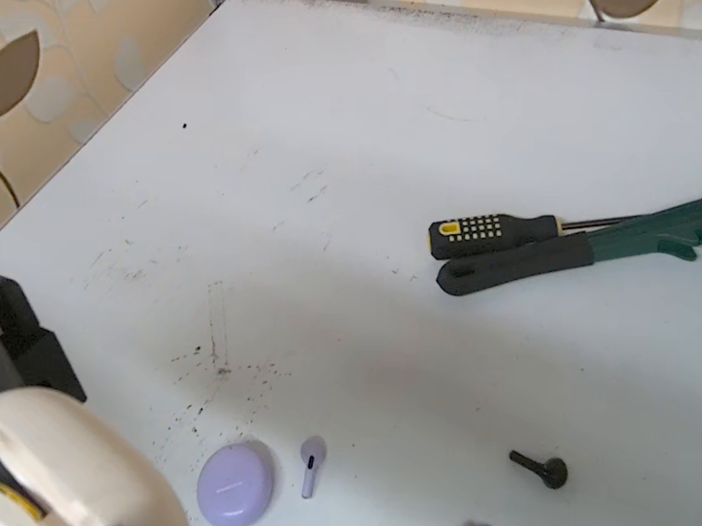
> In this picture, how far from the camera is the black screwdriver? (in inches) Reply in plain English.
It's about 17.6 inches away.
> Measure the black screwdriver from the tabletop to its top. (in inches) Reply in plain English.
It's 1.1 inches tall.
